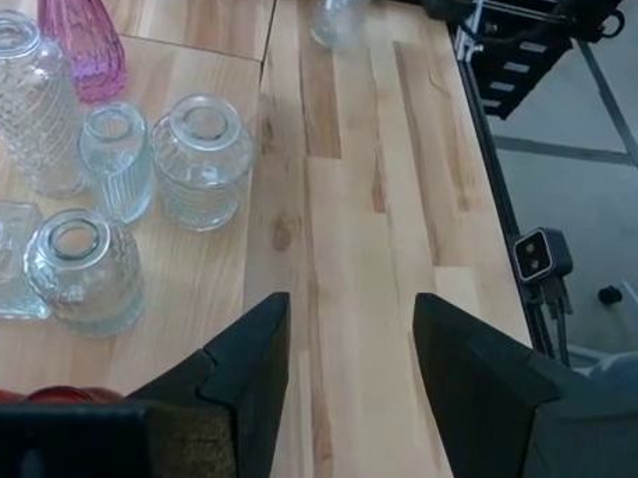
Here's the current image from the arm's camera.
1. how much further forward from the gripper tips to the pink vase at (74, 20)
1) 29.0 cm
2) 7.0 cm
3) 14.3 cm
1) 29.0 cm
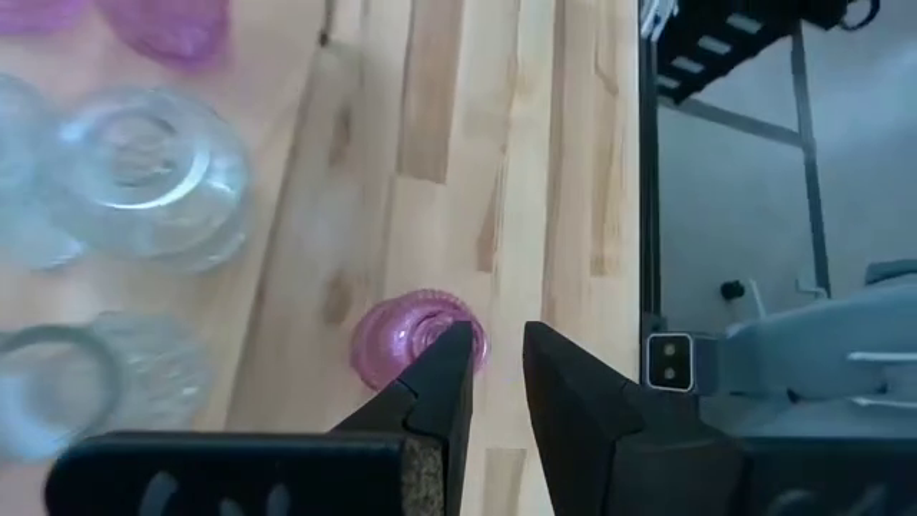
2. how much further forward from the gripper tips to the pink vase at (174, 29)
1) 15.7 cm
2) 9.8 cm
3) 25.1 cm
1) 15.7 cm
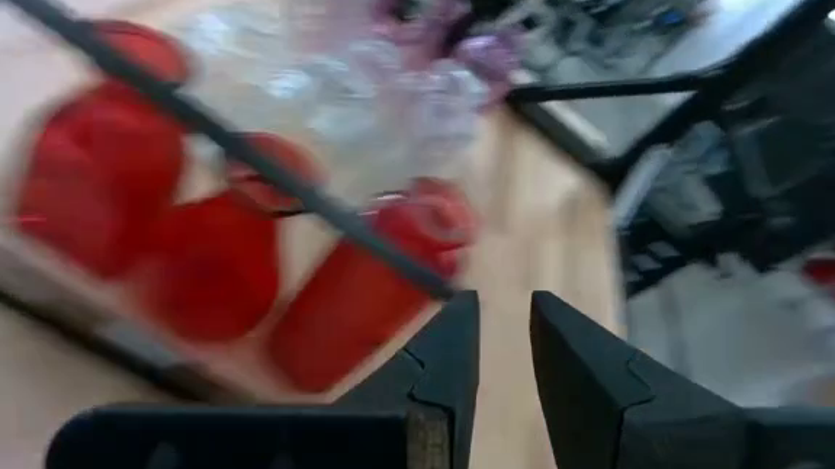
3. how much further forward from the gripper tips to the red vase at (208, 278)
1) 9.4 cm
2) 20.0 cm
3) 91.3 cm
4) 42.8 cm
1) 9.4 cm
